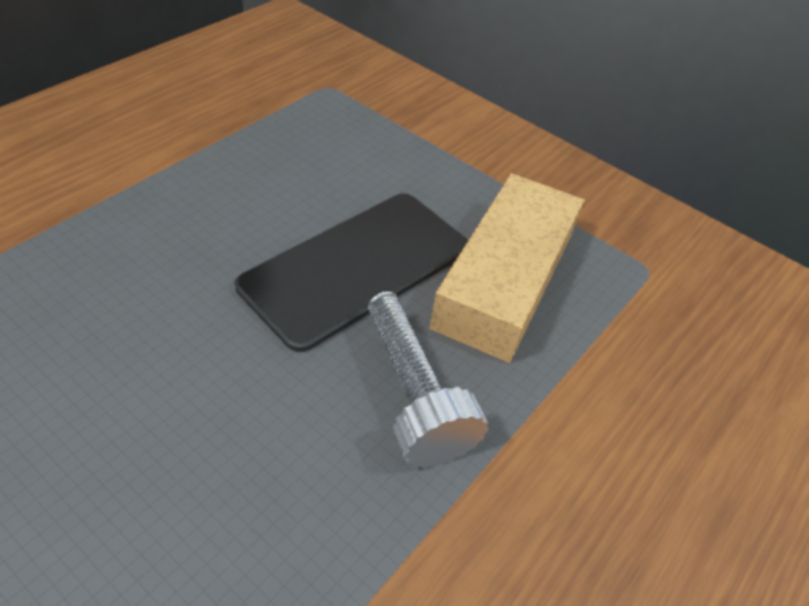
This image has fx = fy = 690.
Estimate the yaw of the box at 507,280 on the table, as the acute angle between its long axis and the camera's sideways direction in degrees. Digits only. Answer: 64
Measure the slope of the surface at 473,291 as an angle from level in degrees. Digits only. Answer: 0
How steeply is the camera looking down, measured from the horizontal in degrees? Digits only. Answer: 48
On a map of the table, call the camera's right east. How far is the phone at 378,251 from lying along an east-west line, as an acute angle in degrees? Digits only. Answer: 42
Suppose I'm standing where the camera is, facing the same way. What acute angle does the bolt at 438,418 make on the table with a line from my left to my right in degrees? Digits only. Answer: 69
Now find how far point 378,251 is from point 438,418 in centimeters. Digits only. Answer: 16
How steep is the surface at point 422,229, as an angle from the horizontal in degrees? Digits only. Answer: 0
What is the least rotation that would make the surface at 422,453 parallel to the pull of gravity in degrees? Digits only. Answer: 0
